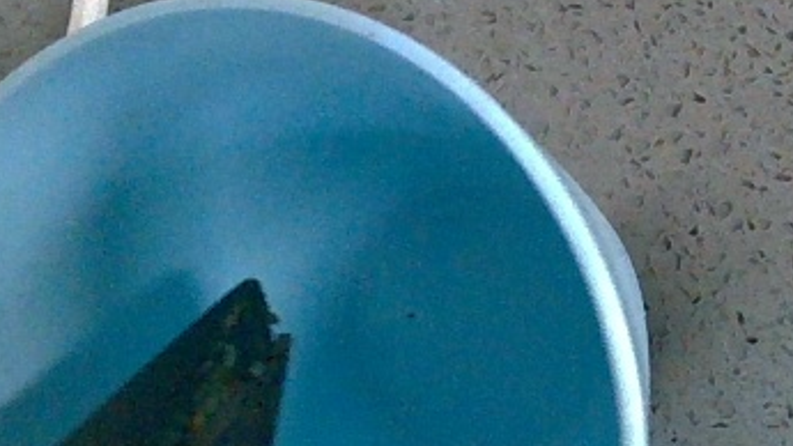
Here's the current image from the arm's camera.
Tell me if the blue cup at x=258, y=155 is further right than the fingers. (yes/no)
no
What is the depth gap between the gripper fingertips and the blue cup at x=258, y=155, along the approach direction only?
That'd be 2.7 centimetres.
